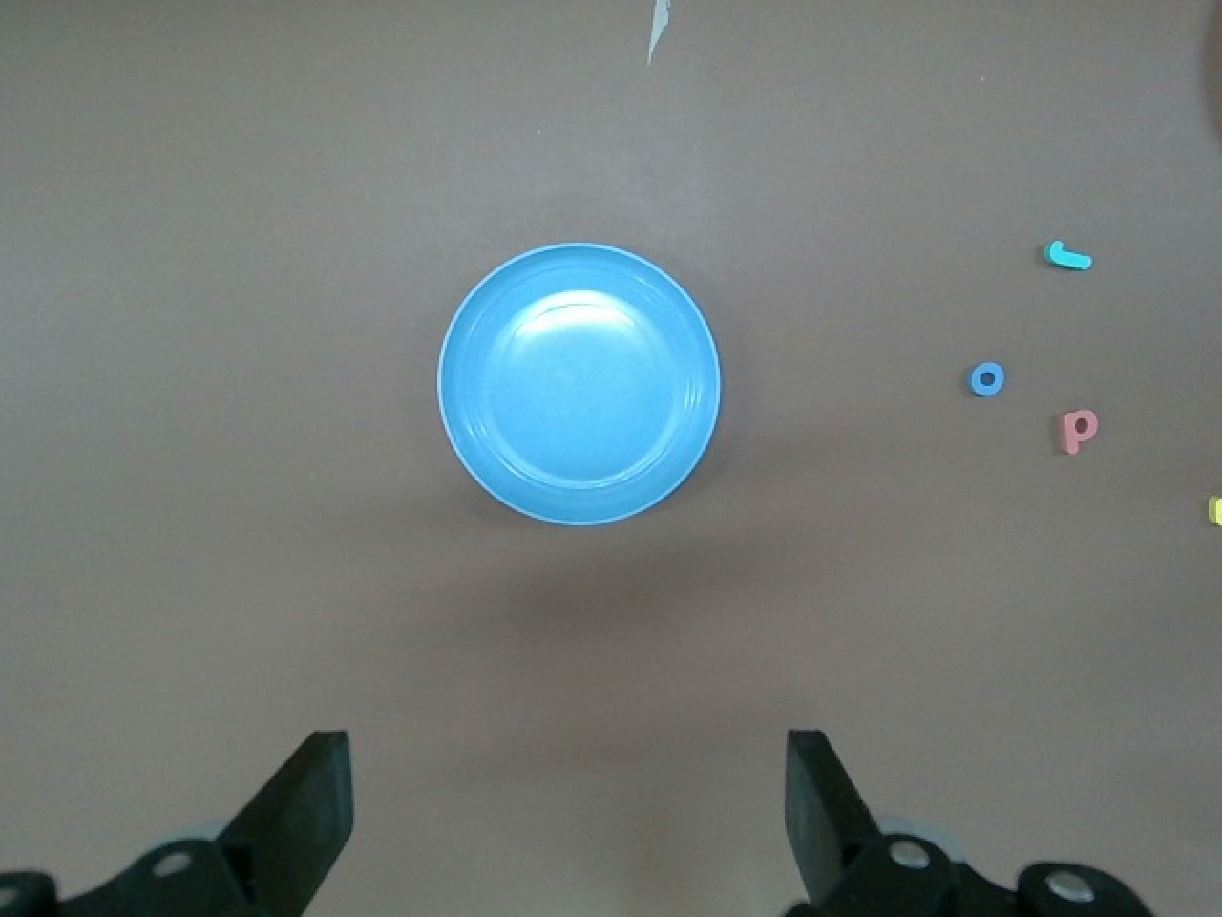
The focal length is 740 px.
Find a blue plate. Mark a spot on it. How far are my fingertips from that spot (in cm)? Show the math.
Where the fingertips would meet: at (570, 746), depth ~ 16.4 cm
Blue plate: at (581, 384), depth ~ 53.6 cm
Ahead = object depth - fingertip depth = 53.6 - 16.4 = 37.2 cm
Right of the fingertips ~ -1.5 cm
Down from the fingertips ~ -12.1 cm
Distance = sqrt(ahead**2 + right**2 + down**2) = sqrt(37.2**2 + (-1.5)**2 + (-12.1)**2) = 39.1 cm
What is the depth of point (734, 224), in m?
0.52
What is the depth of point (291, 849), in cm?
12.2
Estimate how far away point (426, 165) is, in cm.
51.0
